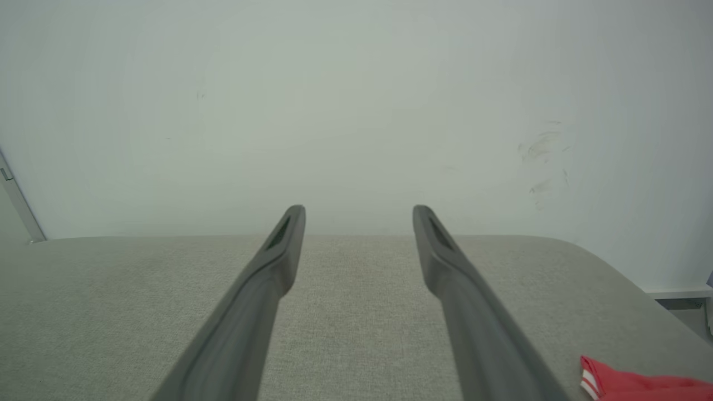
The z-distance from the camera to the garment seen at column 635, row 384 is 7.9 inches.
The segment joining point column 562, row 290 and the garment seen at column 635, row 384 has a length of 5.1 inches.
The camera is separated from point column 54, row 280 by 15.0 inches.
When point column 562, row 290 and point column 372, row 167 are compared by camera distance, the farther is point column 372, row 167.
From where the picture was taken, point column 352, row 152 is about 24.1 inches away.
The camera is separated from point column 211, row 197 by 26.9 inches.
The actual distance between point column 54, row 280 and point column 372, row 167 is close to 22.7 inches.
